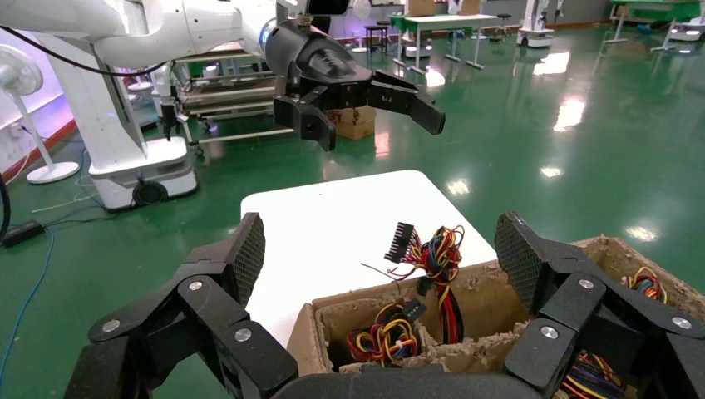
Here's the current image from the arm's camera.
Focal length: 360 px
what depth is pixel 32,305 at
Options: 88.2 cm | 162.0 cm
162.0 cm
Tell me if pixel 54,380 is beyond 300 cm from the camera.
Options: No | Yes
No
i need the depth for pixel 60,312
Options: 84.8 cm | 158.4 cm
158.4 cm
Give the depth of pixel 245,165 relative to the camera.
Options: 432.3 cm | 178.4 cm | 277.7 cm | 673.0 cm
277.7 cm
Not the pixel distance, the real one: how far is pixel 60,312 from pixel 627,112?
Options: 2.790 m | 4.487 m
4.487 m
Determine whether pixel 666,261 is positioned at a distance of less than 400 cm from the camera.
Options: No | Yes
Yes
